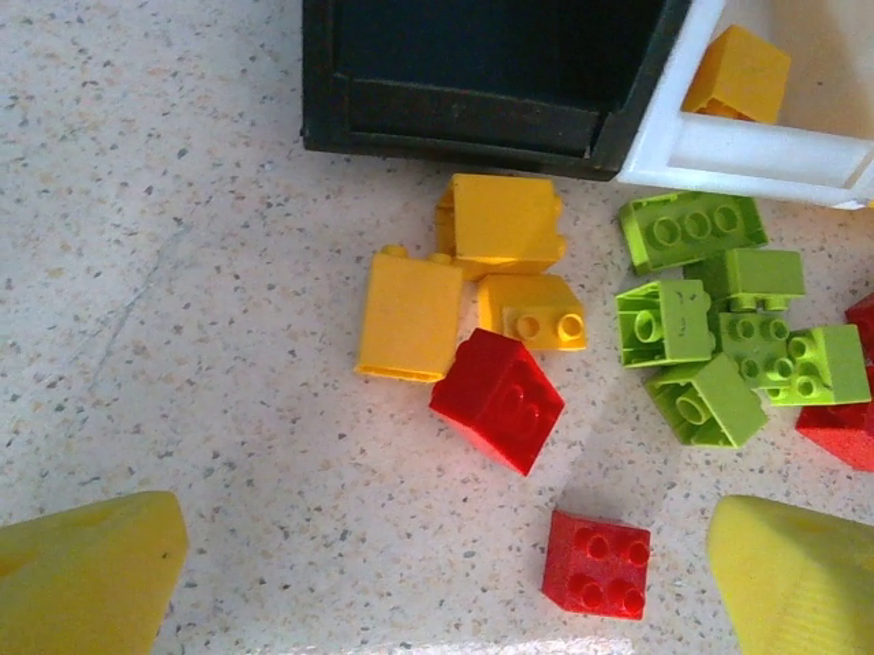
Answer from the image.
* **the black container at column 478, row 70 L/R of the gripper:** Right.
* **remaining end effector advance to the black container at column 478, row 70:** 7 inches.
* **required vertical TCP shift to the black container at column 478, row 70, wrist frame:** Up by 3 inches.
